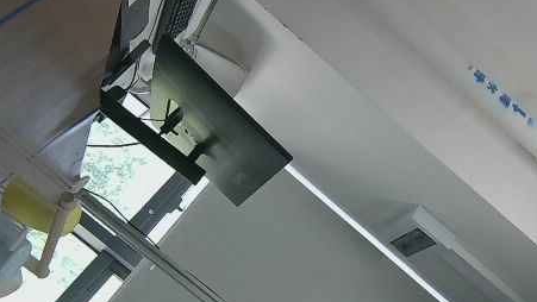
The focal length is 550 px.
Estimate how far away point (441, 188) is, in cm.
247.5
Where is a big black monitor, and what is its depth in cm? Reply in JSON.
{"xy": [207, 134], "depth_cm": 113.8}
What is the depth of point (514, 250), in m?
2.50
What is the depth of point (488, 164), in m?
2.44
